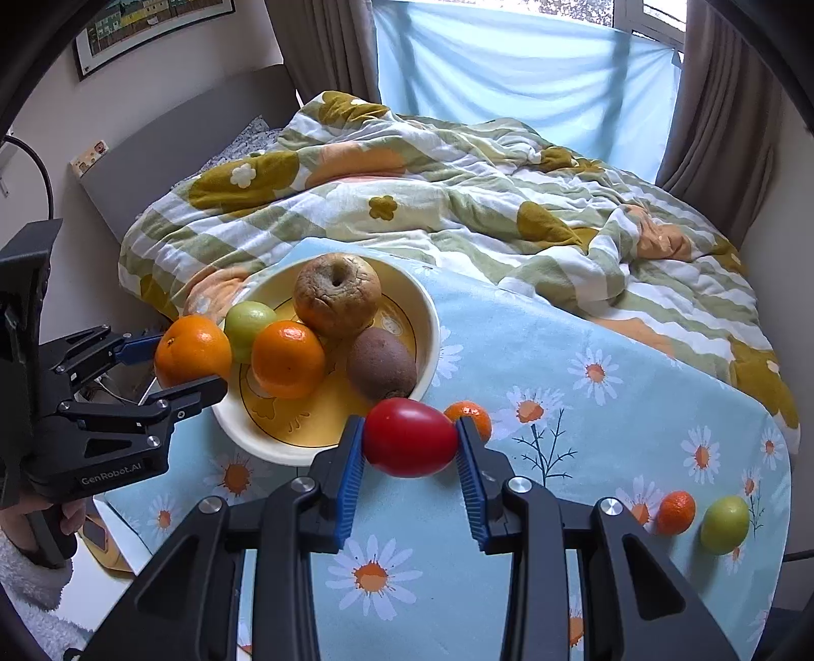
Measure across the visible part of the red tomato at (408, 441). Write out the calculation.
Actual span ≈ 2.9 cm
Endpoints: (400, 477), (419, 402)
Span in the image = sqrt((419 - 400)^2 + (477 - 402)^2) = 77 px
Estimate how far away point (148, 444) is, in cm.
9.7
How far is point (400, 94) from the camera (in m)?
1.137
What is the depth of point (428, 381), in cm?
21.1
